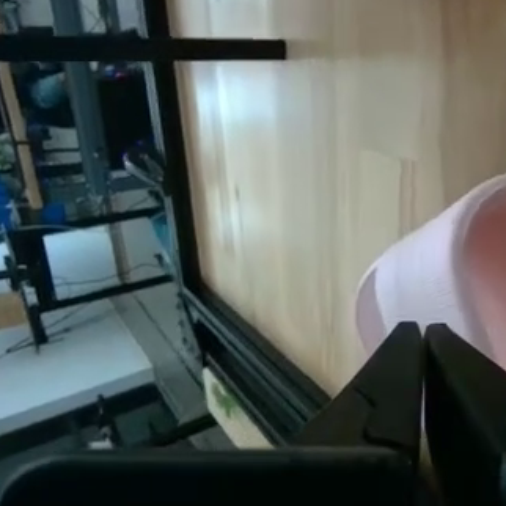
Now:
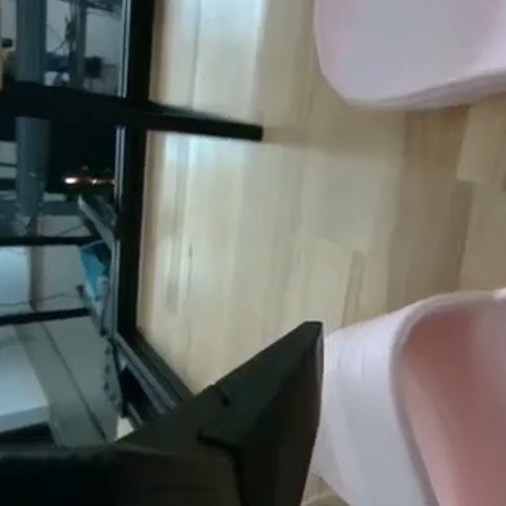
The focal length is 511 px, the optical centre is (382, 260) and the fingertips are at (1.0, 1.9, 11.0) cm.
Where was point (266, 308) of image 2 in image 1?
[319, 239]
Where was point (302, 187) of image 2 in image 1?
[336, 101]
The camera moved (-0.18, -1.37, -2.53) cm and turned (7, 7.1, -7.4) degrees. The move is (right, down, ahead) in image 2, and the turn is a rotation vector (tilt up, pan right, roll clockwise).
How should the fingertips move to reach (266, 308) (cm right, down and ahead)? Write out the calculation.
Match in image 1: (319, 239)
Lens distortion: small
Corrected for the turn = (319, 239) rotated by (-7, -7.1, 7.4) degrees = (253, 289)
Parallax in y = 289 - 308 = -19 px
Pixels from centre = 289 - 260 = 29 px
Depth = (focal length * move down - pixels from centre * move ahead) / parallax = (511 * (-1.37) - 29 * (-2.53)) / (-19) = (-700.07 - (-73.37)) / (-19) = -626.7 / (-19) = 33.0 cm
Right of the camera = (x - centre x) * depth / focal length = (266 - 382) * 33.0 / 511 = -7.5 cm
Down from the camera = (y - centre y) * depth / focal length = (308 - 260) * 33.0 / 511 = 3.1 cm
Offset = (right, down, depth) - fingertips = (-7.5, 3.1, 33.0) - (1.0, 1.9, 11.0) = (-8.5, 1.2, 22.0) cm
Between the fingers? no
